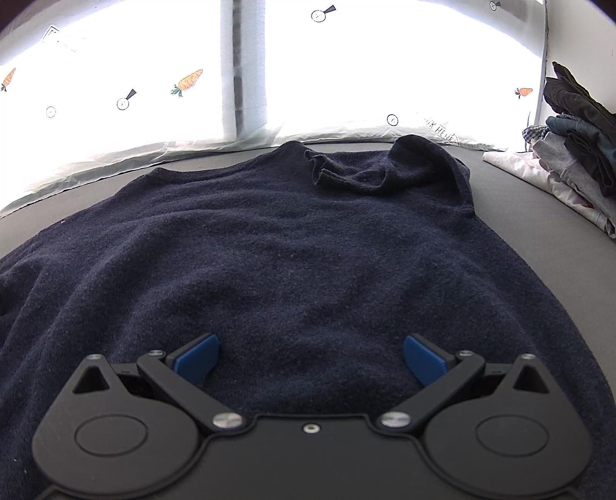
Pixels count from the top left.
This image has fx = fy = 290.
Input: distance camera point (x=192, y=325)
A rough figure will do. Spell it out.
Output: One hundred fifty-five millimetres.
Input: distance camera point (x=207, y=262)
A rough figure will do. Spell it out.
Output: Two hundred one millimetres.
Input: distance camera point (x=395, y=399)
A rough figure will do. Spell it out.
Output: One hundred nine millimetres.
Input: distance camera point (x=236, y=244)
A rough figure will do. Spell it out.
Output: Two hundred twenty-three millimetres.
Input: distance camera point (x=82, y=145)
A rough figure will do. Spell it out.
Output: Four hundred twelve millimetres.
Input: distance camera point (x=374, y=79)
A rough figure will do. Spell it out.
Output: Four hundred ninety-seven millimetres.
